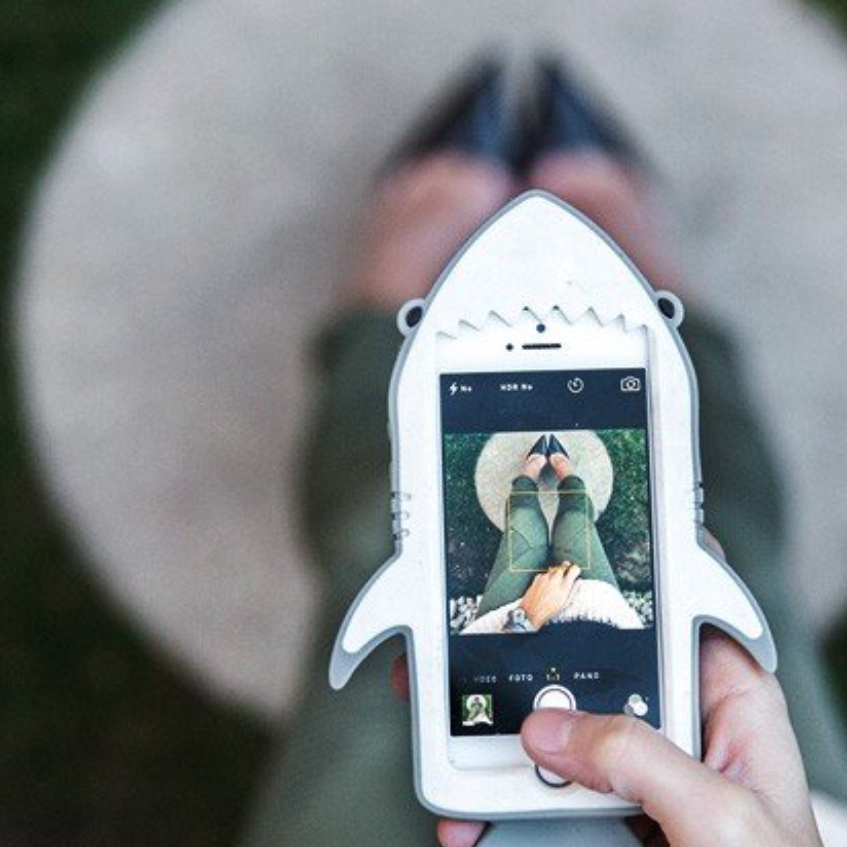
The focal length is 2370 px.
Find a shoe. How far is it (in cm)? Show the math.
Pixel: (467, 120)
Edge pixels: (385, 169), (506, 97)
Size in the image = √((506 − 385)² + (169 − 97)²) = 141 px
Real size ≈ 13.5 cm
Depth = focal length × real size / size in the image = 2370 × 13.5 / 141 = 226.9 cm
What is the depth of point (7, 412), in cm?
233.3
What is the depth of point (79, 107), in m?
2.331
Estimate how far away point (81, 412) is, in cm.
232.9
